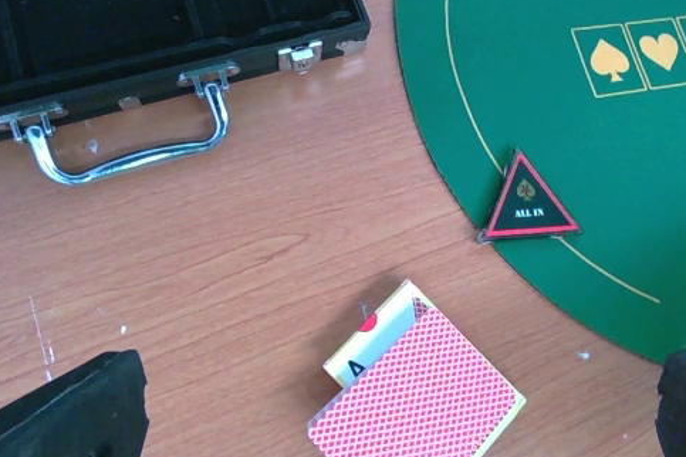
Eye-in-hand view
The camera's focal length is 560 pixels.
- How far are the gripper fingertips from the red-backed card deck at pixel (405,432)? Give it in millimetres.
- 198 millimetres
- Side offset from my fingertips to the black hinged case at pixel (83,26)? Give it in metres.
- Left: 0.188 metres
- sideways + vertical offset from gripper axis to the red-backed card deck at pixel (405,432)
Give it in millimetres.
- Right: 2 millimetres, down: 153 millimetres
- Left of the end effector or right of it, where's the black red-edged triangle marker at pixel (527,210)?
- Right
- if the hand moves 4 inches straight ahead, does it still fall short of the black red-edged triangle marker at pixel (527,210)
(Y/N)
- Y
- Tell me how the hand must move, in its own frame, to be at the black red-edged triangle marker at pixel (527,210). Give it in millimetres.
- Right: 77 millimetres, down: 85 millimetres, forward: 231 millimetres
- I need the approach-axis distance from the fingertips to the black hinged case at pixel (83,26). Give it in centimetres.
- 26.1 centimetres
